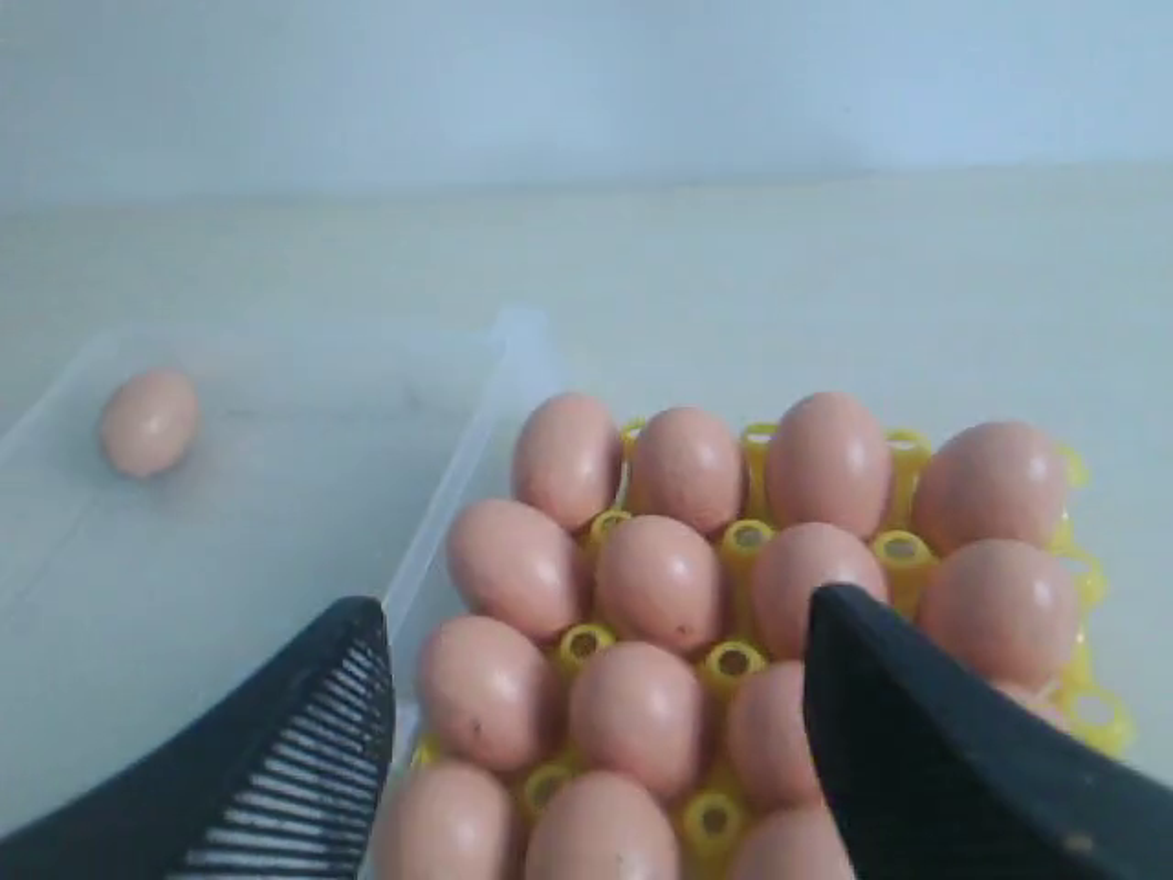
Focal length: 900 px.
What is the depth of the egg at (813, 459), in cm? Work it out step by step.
True span ~ 4.1 cm
Opposite edges: (766, 452), (891, 471)
Apparent span = sqrt((891 - 766)**2 + (471 - 452)**2) = 126 px
Depth = focal length * true span / apparent span = 900 * 4.1 / 126 = 29.3 cm
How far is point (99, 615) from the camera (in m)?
0.407
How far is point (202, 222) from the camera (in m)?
0.643
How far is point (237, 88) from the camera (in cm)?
57.9
